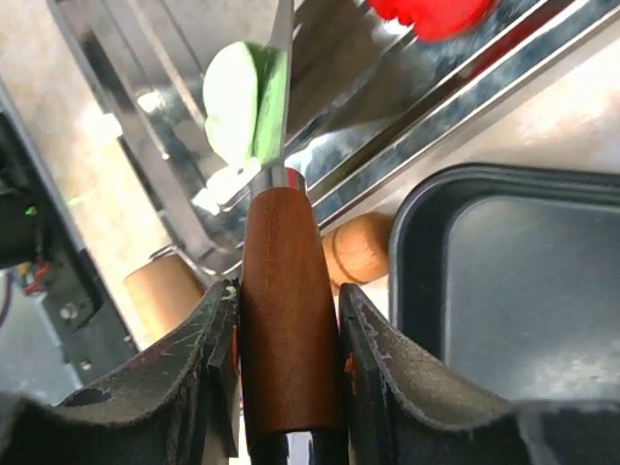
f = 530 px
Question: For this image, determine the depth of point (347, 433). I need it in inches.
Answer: about 4.4 inches

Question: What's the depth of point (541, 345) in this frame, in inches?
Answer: about 8.3 inches

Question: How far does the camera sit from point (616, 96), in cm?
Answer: about 17.1 centimeters

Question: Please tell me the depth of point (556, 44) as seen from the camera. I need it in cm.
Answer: about 17.7 centimeters

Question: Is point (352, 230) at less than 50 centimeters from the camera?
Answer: yes

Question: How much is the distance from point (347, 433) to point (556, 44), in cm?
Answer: about 14.6 centimeters

